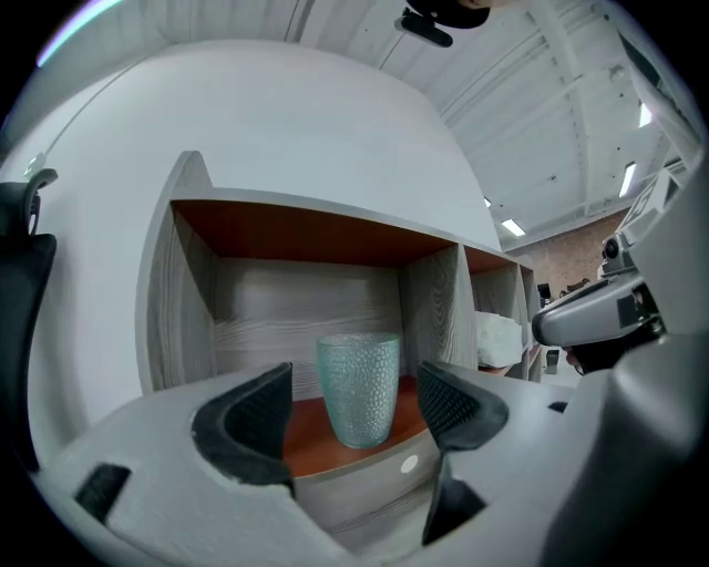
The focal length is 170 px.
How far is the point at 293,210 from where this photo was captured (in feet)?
0.388

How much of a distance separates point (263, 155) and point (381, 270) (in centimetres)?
31.3

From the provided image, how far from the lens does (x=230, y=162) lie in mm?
216

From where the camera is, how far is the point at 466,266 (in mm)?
196

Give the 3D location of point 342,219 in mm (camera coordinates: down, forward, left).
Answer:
(-54, 138, 10)

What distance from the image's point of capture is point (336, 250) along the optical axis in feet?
0.684

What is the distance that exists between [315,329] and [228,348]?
0.388 feet

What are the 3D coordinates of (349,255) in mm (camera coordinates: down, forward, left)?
(-39, 229, 8)

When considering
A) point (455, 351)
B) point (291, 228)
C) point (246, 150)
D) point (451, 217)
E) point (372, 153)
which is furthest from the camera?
point (451, 217)

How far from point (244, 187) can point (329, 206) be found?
209 mm

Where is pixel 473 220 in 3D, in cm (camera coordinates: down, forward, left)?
(-23.5, 53.4, -44.7)

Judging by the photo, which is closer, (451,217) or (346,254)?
(346,254)

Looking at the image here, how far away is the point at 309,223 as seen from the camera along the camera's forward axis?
0.139 m

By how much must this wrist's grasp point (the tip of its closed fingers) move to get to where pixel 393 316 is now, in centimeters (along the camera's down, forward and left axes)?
(0.6, 18.4, -6.2)

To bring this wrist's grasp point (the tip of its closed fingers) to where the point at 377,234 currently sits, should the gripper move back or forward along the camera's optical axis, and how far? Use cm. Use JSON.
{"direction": "forward", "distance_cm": 5.9}

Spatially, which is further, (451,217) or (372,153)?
(451,217)

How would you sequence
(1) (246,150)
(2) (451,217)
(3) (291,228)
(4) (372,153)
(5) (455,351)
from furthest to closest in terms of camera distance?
(2) (451,217) → (4) (372,153) → (1) (246,150) → (5) (455,351) → (3) (291,228)

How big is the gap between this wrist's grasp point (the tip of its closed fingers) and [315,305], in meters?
0.145

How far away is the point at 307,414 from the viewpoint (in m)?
0.168

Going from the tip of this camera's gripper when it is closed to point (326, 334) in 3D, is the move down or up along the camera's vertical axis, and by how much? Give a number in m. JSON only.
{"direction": "down", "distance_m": 0.022}

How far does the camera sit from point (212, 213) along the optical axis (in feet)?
0.333

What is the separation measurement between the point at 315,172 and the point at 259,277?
225mm

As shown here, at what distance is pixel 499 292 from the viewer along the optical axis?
377 mm

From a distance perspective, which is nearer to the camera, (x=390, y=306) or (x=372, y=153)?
(x=390, y=306)

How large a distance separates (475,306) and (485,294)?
4.6 cm

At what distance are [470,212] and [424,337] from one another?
56.7cm

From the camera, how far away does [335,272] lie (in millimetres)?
260
